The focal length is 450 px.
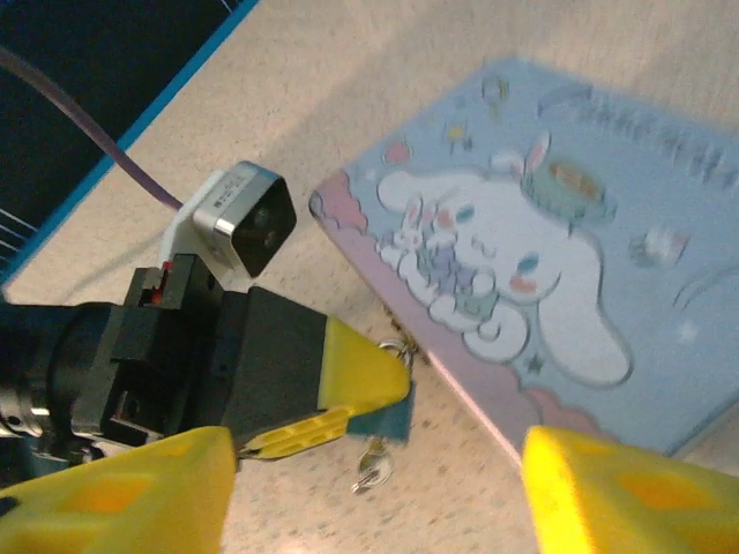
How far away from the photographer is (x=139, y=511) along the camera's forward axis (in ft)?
0.20

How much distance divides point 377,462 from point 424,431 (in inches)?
1.16

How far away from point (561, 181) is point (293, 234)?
222mm

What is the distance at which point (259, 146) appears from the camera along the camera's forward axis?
441mm

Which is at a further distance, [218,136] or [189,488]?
[218,136]

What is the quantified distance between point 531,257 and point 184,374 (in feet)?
0.44

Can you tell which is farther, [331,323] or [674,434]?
[331,323]

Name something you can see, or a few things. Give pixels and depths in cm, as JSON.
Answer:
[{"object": "padlock", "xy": [390, 421], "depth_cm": 17.3}, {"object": "tiny silvery key", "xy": [372, 468], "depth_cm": 23.2}, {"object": "lilac cartoon-printed tin", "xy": [544, 266], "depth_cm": 16.1}]

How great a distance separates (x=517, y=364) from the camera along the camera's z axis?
0.486ft

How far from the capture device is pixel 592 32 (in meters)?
0.31

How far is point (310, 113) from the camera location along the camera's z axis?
0.43 m

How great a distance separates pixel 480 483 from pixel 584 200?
132mm

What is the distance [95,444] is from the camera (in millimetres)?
180

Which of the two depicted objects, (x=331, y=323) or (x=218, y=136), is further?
(x=218, y=136)

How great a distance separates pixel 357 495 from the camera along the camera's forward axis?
23.0 cm

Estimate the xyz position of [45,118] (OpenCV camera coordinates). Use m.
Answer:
(-0.430, -0.216, 0.590)

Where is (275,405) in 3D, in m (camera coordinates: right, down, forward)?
(-0.033, 0.042, 0.154)

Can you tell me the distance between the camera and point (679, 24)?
278 mm
